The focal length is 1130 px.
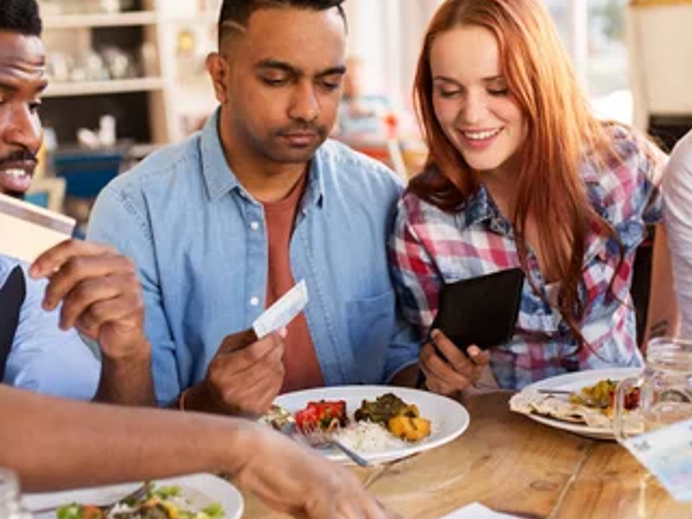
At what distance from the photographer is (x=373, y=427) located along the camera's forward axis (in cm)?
180

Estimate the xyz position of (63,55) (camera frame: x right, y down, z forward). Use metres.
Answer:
(-1.75, -1.27, 6.98)

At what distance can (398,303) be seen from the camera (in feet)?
8.31

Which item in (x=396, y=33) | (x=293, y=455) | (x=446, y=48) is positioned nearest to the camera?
(x=293, y=455)

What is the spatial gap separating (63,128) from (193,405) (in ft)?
18.1

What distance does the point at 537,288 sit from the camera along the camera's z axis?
231 cm

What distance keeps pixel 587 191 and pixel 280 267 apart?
0.69 metres

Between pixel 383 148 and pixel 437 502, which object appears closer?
pixel 437 502

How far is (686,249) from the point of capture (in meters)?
2.29

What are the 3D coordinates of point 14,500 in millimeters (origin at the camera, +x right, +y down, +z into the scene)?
(-328, 238, 1120)

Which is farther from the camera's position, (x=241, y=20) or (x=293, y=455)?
(x=241, y=20)

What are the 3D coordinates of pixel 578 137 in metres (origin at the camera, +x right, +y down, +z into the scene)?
(0.49, -0.26, 2.36)

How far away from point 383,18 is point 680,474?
7.02 meters

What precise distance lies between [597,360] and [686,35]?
2944 mm

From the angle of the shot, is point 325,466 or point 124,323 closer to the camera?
point 325,466

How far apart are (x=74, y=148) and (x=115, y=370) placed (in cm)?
548

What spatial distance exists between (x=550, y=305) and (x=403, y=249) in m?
0.33

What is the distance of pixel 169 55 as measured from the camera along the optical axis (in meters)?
7.07

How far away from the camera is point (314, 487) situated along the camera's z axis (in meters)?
1.29

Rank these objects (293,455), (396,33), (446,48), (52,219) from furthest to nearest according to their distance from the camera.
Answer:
(396,33) → (446,48) → (52,219) → (293,455)

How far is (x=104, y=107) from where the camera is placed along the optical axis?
728 centimetres

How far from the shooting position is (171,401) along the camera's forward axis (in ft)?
7.54

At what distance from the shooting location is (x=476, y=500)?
152 centimetres
